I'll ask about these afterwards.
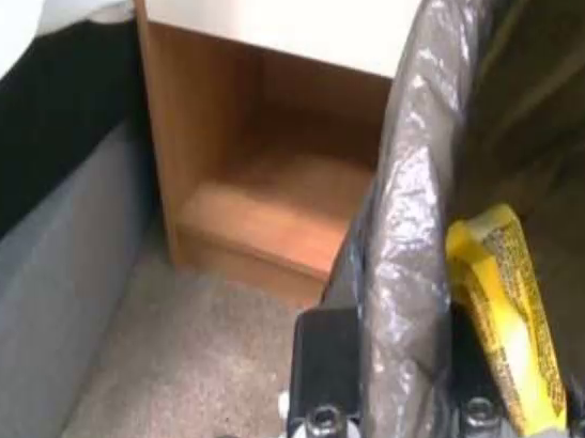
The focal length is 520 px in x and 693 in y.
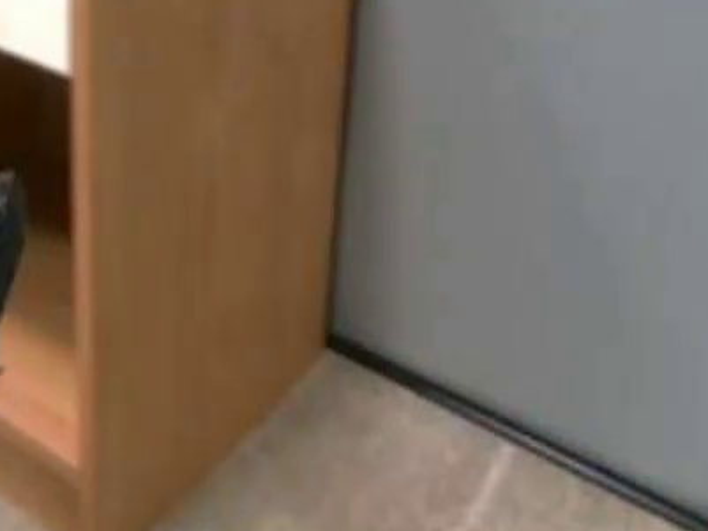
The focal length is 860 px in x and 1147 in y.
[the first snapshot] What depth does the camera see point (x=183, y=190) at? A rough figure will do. 755 millimetres
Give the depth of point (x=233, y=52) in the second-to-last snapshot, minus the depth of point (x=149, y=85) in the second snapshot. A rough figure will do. 254 millimetres
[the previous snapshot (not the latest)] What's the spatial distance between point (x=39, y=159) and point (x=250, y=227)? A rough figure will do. 280 millimetres
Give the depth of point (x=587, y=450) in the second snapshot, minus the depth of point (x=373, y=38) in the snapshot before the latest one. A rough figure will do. 263 millimetres
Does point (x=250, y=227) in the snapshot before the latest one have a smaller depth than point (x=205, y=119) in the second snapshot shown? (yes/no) no
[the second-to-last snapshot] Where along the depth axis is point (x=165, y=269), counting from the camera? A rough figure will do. 778 millimetres
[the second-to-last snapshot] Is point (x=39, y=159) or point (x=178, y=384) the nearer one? point (x=39, y=159)
